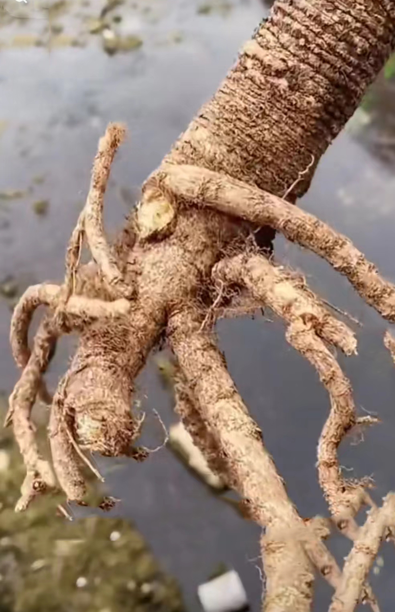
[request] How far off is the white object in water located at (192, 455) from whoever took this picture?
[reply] 98.0 cm
